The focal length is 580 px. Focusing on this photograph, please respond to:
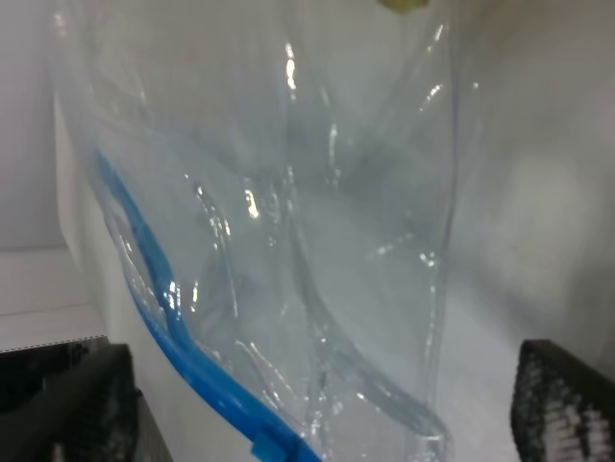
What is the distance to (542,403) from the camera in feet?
0.349

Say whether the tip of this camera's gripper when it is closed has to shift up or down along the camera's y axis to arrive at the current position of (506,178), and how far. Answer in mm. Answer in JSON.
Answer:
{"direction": "up", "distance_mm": 46}

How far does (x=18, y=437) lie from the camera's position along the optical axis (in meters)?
0.083

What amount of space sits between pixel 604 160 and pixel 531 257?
3.1 cm

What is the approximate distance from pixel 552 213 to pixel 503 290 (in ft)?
0.088

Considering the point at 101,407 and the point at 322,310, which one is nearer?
the point at 101,407

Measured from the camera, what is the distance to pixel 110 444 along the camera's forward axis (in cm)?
10.4

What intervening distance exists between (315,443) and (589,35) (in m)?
0.200

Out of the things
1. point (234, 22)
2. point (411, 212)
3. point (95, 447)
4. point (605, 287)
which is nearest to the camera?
point (95, 447)

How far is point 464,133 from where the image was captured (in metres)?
0.170

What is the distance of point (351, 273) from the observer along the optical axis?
0.741ft

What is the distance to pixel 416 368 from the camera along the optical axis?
0.197m

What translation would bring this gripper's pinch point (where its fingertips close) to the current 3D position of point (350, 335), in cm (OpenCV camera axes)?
(1.4, 1.1, 12.2)

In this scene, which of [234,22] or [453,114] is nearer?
[453,114]

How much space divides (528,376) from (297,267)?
0.509ft

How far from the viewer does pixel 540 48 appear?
14.6 centimetres

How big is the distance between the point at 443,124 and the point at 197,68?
20.8 cm

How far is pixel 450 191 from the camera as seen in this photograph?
0.176 metres

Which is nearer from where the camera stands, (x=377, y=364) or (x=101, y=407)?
(x=101, y=407)

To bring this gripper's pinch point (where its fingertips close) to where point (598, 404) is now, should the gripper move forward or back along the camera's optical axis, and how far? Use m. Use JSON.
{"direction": "back", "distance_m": 0.030}

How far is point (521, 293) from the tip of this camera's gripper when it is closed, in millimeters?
66

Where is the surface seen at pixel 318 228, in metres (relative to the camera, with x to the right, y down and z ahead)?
(0.006, -0.003, 0.243)

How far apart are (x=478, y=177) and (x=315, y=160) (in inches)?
3.51

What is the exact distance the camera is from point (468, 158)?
16.9cm

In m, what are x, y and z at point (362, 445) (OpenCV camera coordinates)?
(0.023, 0.086, 0.237)

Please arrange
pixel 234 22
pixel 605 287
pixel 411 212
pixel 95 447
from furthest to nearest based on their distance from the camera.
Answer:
pixel 234 22
pixel 411 212
pixel 605 287
pixel 95 447

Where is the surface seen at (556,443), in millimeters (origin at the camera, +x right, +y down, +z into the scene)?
(44, 36, 102)
